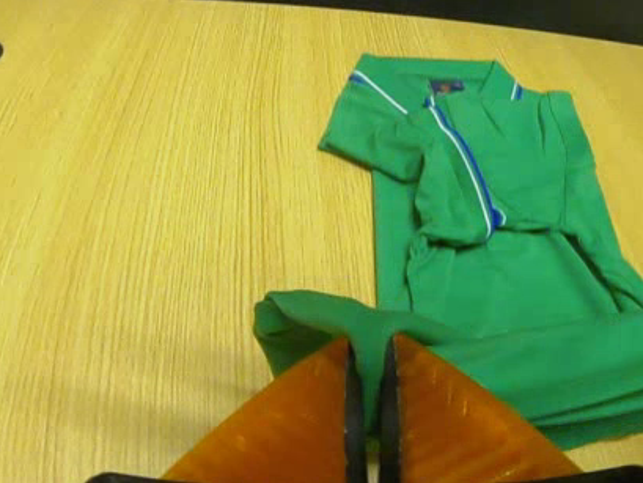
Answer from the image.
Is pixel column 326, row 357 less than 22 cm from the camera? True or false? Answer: True.
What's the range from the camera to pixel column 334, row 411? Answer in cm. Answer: I'd say 11.0 cm.
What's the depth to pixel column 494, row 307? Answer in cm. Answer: Its depth is about 28.7 cm.
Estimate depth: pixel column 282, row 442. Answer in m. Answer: Approximately 0.099 m.
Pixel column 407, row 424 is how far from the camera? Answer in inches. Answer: Estimated at 4.1 in.
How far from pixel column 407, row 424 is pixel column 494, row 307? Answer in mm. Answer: ~200 mm
